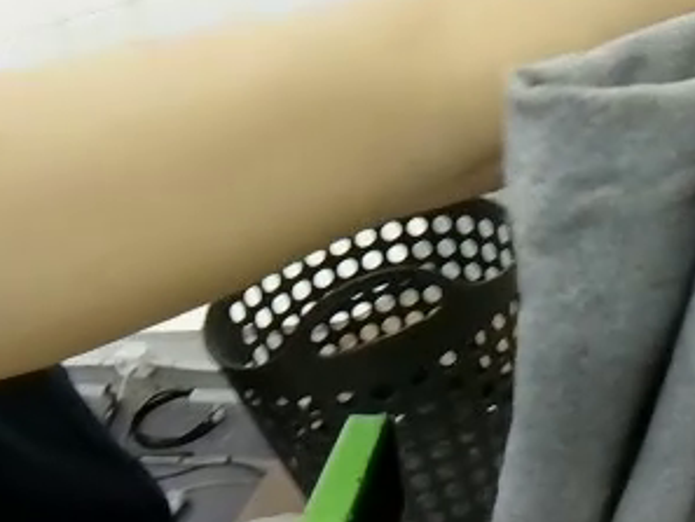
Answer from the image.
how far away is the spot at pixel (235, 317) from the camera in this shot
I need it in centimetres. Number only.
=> 63.1
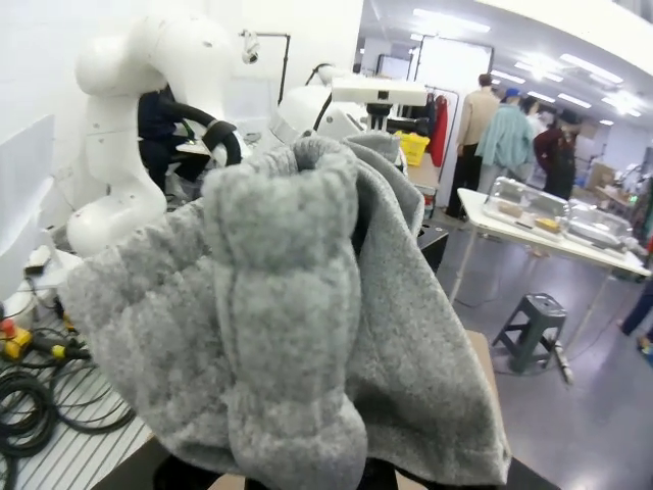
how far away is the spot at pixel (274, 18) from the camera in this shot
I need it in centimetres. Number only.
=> 323.1
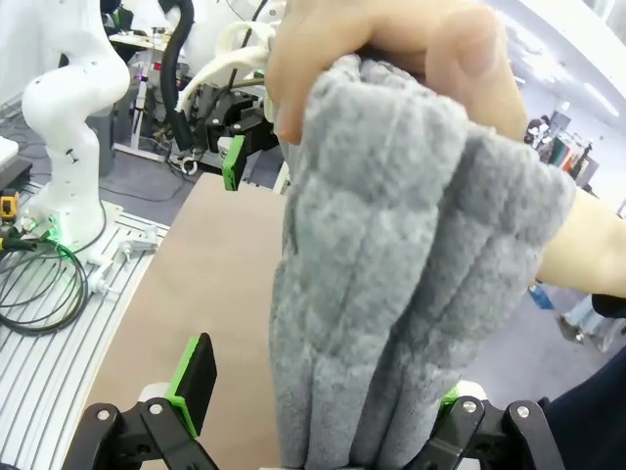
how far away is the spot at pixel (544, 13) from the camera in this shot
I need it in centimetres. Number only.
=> 260.5
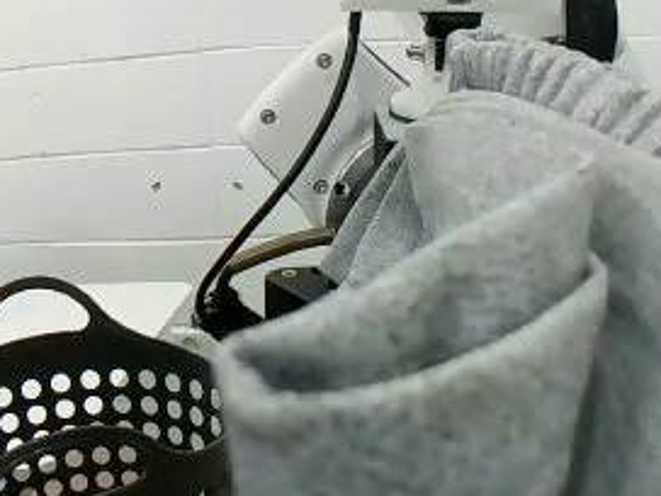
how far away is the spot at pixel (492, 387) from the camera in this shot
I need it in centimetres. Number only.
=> 6.7
